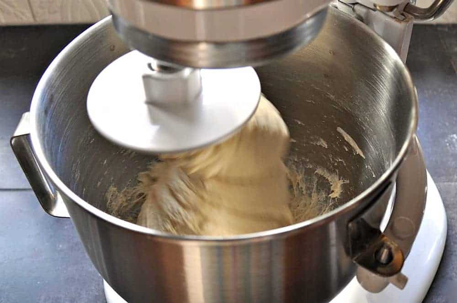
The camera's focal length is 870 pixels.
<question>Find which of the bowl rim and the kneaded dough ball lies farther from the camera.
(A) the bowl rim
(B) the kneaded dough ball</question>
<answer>B</answer>
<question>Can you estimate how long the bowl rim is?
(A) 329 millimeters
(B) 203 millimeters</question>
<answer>B</answer>
